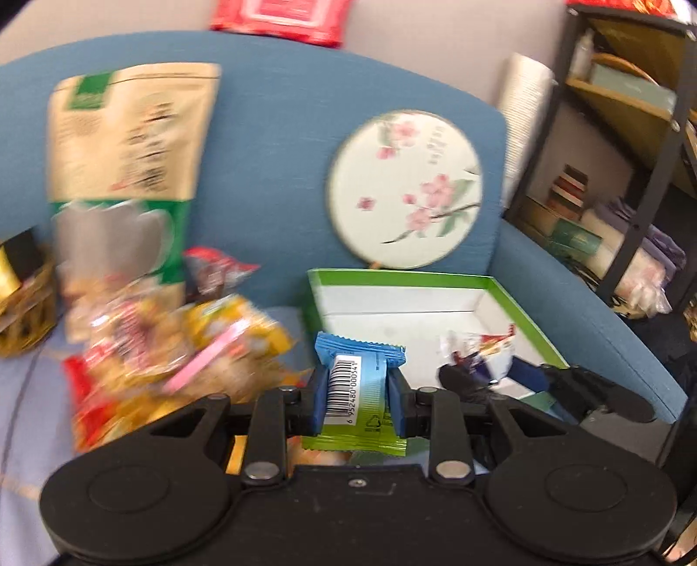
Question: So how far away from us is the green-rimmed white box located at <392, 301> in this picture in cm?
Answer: 43.6

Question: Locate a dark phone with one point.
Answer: can't see any dark phone

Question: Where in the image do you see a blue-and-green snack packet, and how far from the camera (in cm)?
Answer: <355, 388>, 13.2 cm

